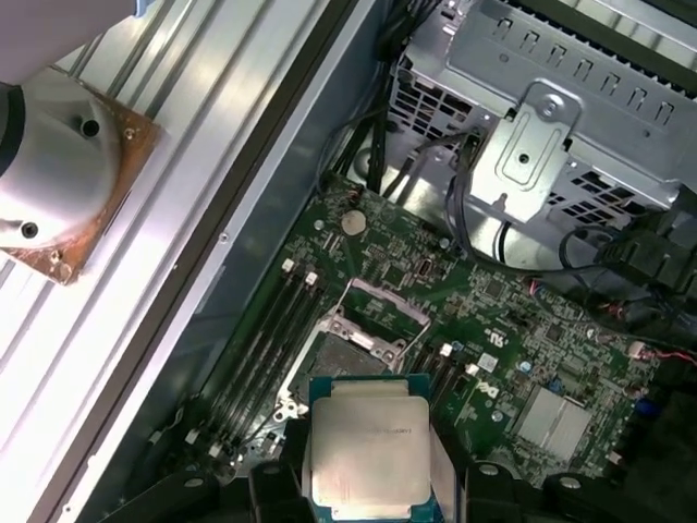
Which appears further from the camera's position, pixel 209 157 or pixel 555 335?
pixel 209 157

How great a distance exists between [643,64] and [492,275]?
16.8 cm

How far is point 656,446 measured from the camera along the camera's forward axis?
0.298 m

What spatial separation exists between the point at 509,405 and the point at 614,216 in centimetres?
16.2

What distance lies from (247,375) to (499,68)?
280mm

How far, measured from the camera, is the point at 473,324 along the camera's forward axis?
1.116 ft

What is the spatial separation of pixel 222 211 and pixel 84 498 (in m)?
0.141

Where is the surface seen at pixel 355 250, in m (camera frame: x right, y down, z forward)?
(0.007, -0.013, 0.345)

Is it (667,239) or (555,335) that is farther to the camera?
(555,335)

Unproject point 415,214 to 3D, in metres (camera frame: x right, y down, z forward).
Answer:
(0.058, -0.043, 0.360)

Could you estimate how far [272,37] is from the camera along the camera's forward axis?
0.383 meters

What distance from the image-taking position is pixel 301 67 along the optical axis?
200 millimetres

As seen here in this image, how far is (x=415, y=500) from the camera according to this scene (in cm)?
15.0

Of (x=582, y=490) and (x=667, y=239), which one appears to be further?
(x=667, y=239)

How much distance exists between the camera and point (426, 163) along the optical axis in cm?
36.3

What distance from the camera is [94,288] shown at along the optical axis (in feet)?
1.206

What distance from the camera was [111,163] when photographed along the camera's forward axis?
1.155ft
